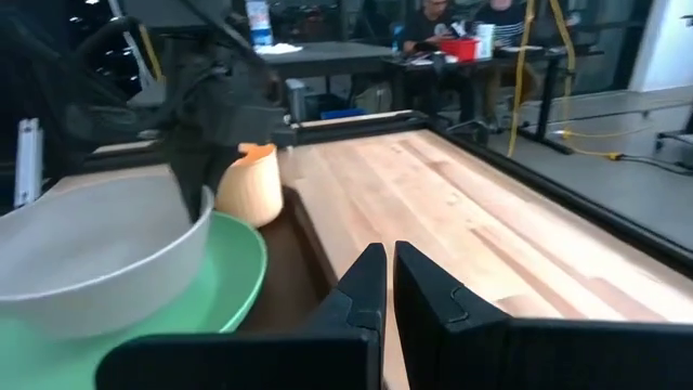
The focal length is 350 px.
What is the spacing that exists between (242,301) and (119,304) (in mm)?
84

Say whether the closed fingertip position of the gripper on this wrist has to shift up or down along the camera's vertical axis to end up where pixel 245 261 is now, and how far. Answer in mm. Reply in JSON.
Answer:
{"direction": "down", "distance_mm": 48}

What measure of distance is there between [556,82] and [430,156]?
295.0 cm

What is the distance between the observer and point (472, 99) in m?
2.669

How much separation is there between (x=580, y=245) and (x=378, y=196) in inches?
10.09

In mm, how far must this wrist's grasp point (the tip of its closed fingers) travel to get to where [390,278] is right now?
217

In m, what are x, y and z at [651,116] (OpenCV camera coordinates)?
(2.998, -0.767, 3.479)

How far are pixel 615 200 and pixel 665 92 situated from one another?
3074 mm

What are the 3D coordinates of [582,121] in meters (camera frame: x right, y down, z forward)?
(2.289, -0.709, 3.468)

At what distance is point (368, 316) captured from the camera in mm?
61

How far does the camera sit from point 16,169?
56.9cm

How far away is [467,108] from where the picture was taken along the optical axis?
9.004ft

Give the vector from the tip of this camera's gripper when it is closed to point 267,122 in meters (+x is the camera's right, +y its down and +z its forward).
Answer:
(-0.078, -0.074, 0.170)

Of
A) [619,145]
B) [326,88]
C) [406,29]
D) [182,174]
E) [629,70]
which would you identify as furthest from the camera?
[629,70]

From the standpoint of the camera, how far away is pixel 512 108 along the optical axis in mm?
3074

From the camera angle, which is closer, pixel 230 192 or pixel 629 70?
pixel 230 192

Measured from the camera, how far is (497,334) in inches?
1.63

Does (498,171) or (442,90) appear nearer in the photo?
(498,171)

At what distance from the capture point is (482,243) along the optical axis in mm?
396

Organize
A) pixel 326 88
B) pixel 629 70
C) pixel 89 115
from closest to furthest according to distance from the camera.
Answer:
1. pixel 89 115
2. pixel 326 88
3. pixel 629 70

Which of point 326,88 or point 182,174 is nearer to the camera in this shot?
point 182,174

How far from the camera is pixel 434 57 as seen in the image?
2.389 metres

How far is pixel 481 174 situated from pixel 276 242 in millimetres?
342

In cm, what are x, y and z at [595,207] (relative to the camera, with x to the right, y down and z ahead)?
(29.3, 1.8, 42.0)

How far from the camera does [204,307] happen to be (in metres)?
0.314

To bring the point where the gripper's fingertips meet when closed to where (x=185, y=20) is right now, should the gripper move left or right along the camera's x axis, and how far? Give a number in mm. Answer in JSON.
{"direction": "left", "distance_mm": 117}

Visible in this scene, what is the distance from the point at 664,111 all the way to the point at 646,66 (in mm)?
633
